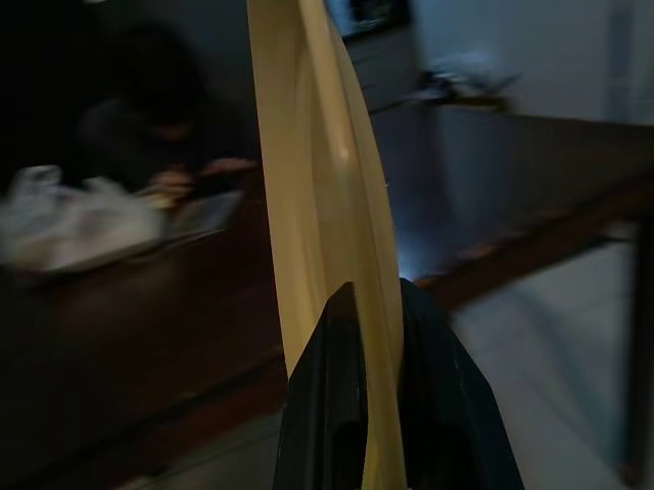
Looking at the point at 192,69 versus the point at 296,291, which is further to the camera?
the point at 192,69

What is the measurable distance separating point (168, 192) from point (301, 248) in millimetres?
709

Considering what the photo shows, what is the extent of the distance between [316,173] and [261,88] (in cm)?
4.3

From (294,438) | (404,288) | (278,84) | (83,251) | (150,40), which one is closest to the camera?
(294,438)

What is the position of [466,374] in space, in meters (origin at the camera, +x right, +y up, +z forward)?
(0.024, -0.023, 0.071)

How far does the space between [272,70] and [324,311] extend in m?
0.119

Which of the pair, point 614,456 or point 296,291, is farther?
point 614,456

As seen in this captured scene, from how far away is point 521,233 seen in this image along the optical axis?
0.347 m

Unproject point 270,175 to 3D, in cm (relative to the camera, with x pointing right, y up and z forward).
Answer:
(-2.7, 3.2, 20.3)

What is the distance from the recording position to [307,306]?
7.83 inches

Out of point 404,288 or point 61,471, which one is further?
point 61,471

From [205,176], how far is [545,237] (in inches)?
26.72

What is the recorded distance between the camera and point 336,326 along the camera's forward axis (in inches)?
3.10

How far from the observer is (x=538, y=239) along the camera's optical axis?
350 millimetres

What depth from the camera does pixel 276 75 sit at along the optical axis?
0.169m

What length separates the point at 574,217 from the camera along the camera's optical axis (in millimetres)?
360

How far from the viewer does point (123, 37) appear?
80.4 centimetres

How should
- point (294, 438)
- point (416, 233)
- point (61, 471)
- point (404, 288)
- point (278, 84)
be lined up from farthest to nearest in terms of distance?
point (416, 233), point (61, 471), point (278, 84), point (404, 288), point (294, 438)

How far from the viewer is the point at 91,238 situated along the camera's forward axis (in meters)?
0.553

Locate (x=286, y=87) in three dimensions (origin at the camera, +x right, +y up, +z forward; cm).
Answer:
(-1.6, 6.3, 17.0)

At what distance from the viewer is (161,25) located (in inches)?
32.37
